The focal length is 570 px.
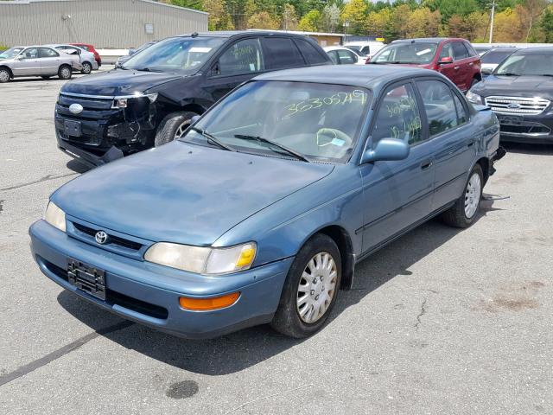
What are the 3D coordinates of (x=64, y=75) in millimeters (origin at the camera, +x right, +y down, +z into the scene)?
(-9354, -5811, 25219)

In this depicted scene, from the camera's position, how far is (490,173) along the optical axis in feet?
19.8

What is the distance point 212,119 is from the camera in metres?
4.71

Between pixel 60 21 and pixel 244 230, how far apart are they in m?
53.5

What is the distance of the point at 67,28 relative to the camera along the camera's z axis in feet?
168

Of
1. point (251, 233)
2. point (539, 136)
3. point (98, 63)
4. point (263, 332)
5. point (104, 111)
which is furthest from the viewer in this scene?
point (98, 63)

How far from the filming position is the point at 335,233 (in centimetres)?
375

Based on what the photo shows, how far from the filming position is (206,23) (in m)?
62.0

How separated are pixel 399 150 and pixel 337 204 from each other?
62 cm

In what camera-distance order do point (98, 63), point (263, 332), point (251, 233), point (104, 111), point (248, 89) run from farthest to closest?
point (98, 63)
point (104, 111)
point (248, 89)
point (263, 332)
point (251, 233)

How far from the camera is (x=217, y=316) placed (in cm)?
297

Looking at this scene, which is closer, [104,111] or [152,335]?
[152,335]

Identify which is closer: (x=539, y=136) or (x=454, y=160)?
(x=454, y=160)

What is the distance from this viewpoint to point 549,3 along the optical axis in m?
76.7

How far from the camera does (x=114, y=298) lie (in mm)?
3203

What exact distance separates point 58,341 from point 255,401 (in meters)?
1.36

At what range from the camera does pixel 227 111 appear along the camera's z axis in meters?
4.68

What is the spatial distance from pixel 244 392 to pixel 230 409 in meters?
0.16

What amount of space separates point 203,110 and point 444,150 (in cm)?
363

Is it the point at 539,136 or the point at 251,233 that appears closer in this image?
the point at 251,233

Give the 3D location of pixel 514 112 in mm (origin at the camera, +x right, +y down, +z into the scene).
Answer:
(3785, -1505, 9094)

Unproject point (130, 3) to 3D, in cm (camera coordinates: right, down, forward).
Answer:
(-1366, -1909, 5366)

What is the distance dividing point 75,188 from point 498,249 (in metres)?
3.66
